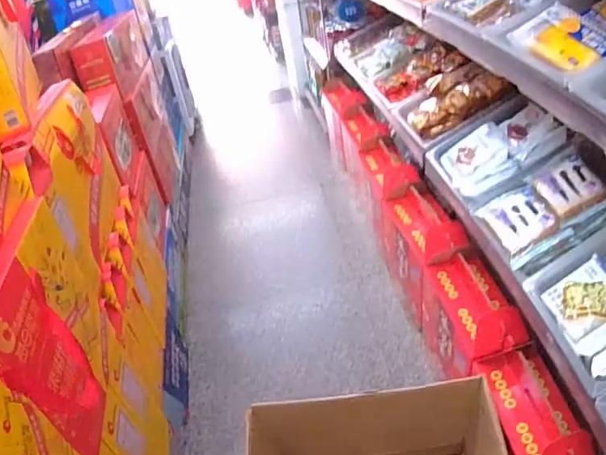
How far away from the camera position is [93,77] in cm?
140.8

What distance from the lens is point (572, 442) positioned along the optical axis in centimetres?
65.2

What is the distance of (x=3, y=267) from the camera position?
531mm

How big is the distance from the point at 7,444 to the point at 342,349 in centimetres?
101.5

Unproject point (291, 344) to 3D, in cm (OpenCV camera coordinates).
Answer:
(-3.2, 33.4, 139.4)

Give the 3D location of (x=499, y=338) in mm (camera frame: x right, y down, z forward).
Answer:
(374, 204, 871)

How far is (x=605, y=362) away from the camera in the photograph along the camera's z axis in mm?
591

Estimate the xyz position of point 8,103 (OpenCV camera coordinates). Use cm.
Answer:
(-50.9, -22.7, 73.9)

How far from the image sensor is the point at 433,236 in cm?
114.9

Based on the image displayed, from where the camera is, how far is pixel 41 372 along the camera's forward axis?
0.54m

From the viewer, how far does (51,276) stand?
2.076 ft

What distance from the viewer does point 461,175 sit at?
3.333 feet

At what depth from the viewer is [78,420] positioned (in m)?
0.60
